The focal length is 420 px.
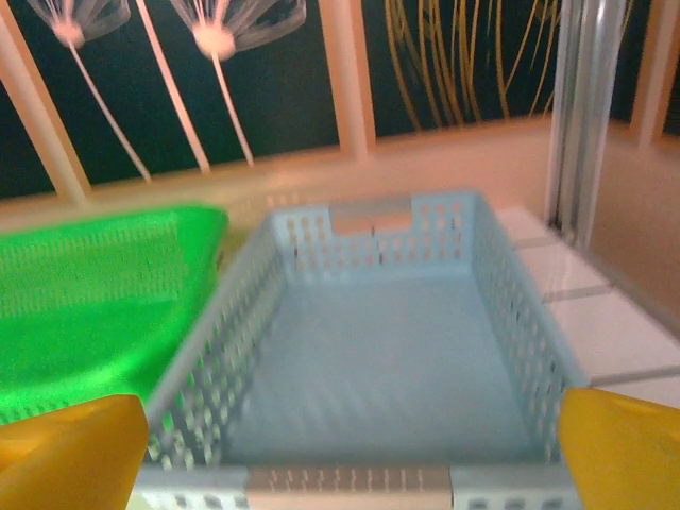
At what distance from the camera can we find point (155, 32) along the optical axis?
0.43 meters

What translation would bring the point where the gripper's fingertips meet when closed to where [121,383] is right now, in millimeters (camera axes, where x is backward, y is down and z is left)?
(-135, 33, 121)

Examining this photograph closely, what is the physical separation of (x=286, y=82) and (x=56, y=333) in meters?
0.36

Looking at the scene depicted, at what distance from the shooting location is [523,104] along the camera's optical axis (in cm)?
48.2

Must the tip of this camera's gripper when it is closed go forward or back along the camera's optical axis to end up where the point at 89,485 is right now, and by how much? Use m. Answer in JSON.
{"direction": "back", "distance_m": 0.018}

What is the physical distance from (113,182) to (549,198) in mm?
545

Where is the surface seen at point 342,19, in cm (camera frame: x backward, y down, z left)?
(-43.5, -25.0, -0.3)

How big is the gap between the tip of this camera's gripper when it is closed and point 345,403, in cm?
21.2

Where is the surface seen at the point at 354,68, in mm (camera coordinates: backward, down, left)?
(-457, -209, -16)

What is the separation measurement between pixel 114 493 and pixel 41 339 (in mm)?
433

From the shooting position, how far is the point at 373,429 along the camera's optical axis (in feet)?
0.89

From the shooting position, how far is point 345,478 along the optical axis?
16.1cm

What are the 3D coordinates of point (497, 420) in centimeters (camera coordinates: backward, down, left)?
(-26.5, 10.2, -10.0)

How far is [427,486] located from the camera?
6.06 inches

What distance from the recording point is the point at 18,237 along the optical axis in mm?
434

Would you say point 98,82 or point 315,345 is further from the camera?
point 98,82

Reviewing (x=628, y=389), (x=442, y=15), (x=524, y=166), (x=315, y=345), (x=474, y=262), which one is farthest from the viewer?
(x=524, y=166)

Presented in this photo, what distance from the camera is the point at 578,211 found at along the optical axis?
19.84 inches

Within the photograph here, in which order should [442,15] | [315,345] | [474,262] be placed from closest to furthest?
[315,345] → [474,262] → [442,15]

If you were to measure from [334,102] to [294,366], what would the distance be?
29.8cm

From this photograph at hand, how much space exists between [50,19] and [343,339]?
437 mm

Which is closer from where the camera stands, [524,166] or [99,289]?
[99,289]

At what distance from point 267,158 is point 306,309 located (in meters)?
0.20

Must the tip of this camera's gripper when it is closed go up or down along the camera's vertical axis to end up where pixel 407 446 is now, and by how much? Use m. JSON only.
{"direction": "down", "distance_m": 0.081}

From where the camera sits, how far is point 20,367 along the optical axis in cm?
39.1

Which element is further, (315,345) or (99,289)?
(99,289)

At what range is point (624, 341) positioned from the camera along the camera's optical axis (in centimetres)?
31.6
